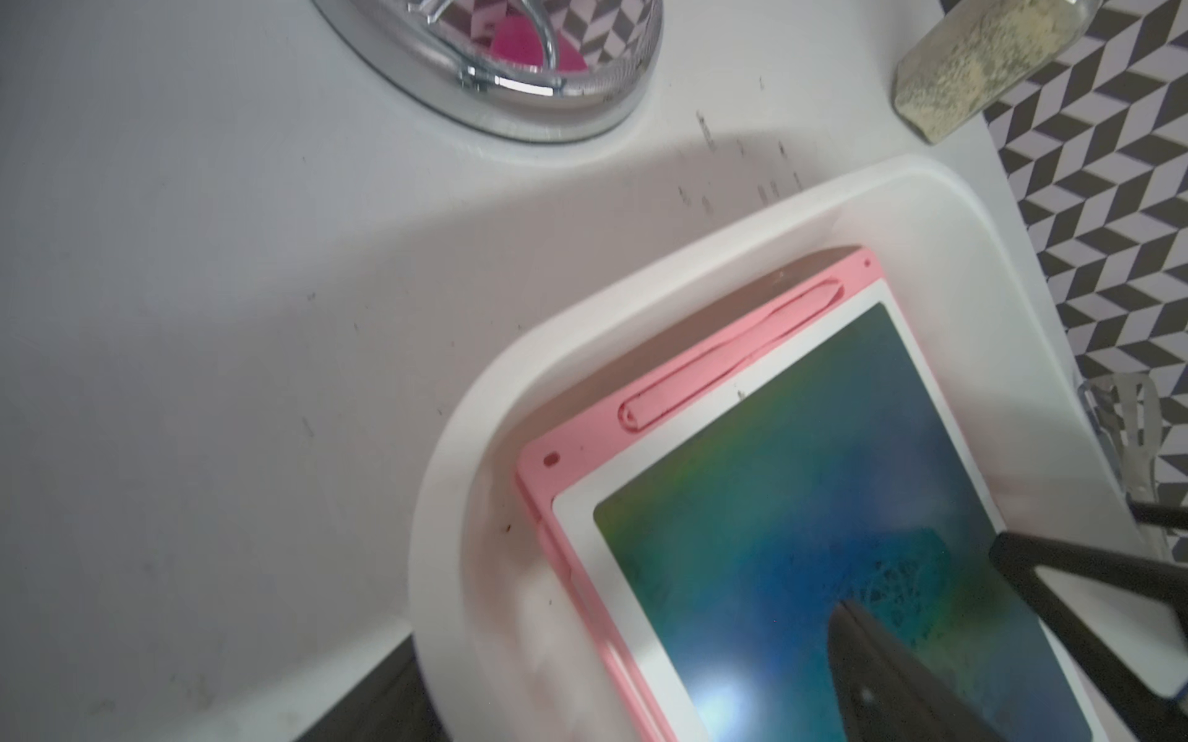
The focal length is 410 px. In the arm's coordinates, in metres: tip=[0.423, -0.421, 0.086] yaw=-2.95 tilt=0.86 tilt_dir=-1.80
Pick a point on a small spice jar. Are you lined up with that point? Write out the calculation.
Small spice jar: pixel (977, 63)
Going straight down, the gripper lands at: (539, 587)
Error right in the image ≈ 0.268 m
Error up in the image ≈ 0.304 m
Image right, in the arm's axes = (cos(yaw), sin(yaw)) = (cos(-2.95), sin(-2.95)) = (-0.982, -0.190)
Image up, in the arm's axes = (-sin(yaw), cos(yaw)) = (0.190, -0.982)
Move = error right × image right + error up × image up = 0.268 × (-0.982, -0.190) + 0.304 × (0.190, -0.982) = (-0.205, -0.349) m
Target = tip + move = (0.423, -0.421) + (-0.205, -0.349) = (0.218, -0.770) m
Distance to move = √((-0.205)² + (-0.349)²) = 0.405 m
Lined up (within 0.02 m)? 0.405 ≥ 0.02, so no
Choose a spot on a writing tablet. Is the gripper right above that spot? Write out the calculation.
Writing tablet: pixel (758, 513)
Going straight down, the gripper lands at: (539, 587)
Error right in the image ≈ 0.060 m
Error up in the image ≈ 0.024 m
Image right, in the arm's axes = (cos(yaw), sin(yaw)) = (cos(-2.95), sin(-2.95)) = (-0.982, -0.190)
Image up, in the arm's axes = (-sin(yaw), cos(yaw)) = (0.190, -0.982)
Move = error right × image right + error up × image up = 0.060 × (-0.982, -0.190) + 0.024 × (0.190, -0.982) = (-0.054, -0.035) m
Target = tip + move = (0.423, -0.421) + (-0.054, -0.035) = (0.369, -0.456) m
Distance to move = √((-0.054)² + (-0.035)²) = 0.064 m
Lined up (within 0.02 m)? 0.064 ≥ 0.02, so no
